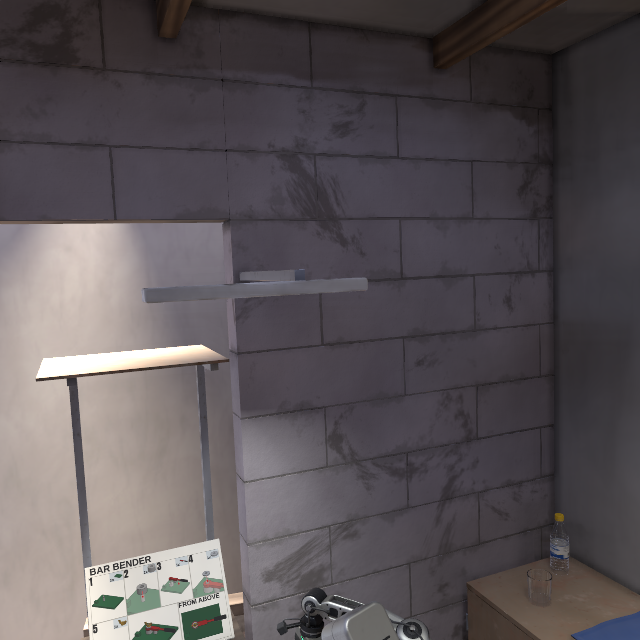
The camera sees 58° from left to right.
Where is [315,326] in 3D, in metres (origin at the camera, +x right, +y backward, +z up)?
(-0.014, -1.837, -0.021)

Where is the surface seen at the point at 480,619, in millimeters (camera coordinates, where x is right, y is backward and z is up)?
(562, -2023, -1048)

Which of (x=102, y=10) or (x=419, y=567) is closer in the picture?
(x=102, y=10)

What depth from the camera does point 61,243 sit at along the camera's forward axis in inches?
110.44

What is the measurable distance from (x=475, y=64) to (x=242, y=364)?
4.294 ft

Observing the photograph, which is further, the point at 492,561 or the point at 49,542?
the point at 49,542

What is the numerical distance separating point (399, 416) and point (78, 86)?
1.39 m

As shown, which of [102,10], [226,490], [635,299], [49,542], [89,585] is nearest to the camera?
[102,10]

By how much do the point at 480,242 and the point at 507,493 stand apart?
95.2 cm

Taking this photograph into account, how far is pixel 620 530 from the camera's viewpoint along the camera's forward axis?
6.602 feet

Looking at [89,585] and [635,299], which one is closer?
[89,585]

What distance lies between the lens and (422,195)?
195.9 cm

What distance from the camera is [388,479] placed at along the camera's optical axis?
6.494ft

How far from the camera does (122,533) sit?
3.01m

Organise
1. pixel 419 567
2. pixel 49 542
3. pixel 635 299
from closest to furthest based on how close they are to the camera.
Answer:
pixel 635 299 → pixel 419 567 → pixel 49 542

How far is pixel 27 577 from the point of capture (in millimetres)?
2842

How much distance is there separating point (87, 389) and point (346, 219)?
1.76 m

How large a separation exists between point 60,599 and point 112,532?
395 mm

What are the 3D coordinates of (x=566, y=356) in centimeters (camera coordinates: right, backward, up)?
(92.9, -217.9, -13.8)

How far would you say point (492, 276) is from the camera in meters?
2.10

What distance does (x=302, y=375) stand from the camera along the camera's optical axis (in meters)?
1.83

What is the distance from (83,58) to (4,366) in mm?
1753

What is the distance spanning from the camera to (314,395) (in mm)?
1850
